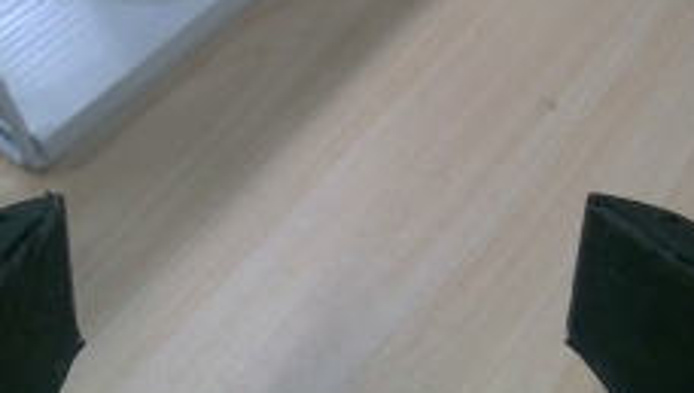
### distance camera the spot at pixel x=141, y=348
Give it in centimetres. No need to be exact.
That's 16 centimetres.

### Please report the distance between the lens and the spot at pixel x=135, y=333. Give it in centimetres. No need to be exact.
The depth is 17 centimetres.

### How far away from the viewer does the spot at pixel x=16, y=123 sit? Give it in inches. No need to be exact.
It's 7 inches away.

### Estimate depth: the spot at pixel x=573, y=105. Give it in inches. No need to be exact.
The spot at pixel x=573, y=105 sits about 9 inches away.

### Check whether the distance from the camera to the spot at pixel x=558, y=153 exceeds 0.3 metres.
Nope

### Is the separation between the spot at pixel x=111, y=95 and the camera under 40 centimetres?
Yep

